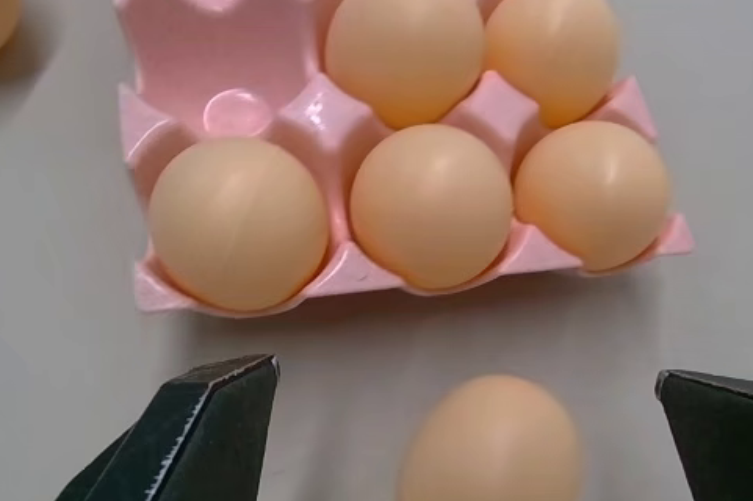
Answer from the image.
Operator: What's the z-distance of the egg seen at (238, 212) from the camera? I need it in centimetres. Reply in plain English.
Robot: 12.7 centimeters from the camera.
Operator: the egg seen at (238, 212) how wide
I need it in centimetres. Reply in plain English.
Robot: Probably around 3.8 centimeters.
